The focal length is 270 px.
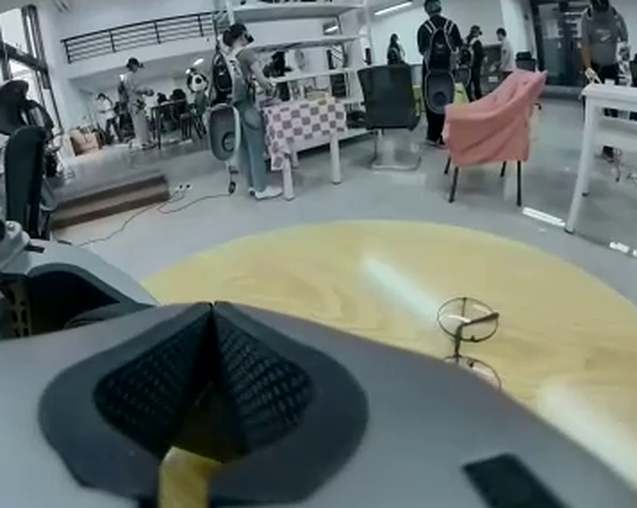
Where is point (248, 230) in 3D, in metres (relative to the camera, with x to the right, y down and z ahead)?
(-0.481, -0.153, 1.892)

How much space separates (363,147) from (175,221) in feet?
8.16

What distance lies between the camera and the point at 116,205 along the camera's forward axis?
222.8cm

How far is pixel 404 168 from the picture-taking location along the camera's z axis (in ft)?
8.58

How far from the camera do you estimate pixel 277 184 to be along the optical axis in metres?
2.49

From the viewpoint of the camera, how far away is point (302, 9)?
94.97 inches

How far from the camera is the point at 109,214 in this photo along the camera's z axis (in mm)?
2231

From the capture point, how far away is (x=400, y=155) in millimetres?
2951

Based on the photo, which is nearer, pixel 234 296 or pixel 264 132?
pixel 234 296

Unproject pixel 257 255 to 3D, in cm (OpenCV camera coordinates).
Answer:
(-7.8, 0.4, 36.0)

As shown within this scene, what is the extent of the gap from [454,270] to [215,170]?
3.32 metres

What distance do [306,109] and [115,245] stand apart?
189.8 centimetres

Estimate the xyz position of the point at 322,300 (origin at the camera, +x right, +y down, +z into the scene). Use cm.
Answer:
(0.4, 4.7, 29.6)

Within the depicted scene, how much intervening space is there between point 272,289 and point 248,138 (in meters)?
2.01

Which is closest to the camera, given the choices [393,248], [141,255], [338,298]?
[338,298]

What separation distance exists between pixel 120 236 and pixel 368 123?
8.169 ft

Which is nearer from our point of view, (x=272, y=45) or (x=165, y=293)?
(x=165, y=293)

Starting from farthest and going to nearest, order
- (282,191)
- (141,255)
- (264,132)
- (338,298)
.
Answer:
(282,191)
(264,132)
(141,255)
(338,298)

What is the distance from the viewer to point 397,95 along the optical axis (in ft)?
7.18

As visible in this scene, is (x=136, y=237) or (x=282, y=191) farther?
(x=282, y=191)

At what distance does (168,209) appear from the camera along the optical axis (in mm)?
2271

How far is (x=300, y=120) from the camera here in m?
1.94

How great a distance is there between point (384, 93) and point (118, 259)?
8.505 feet
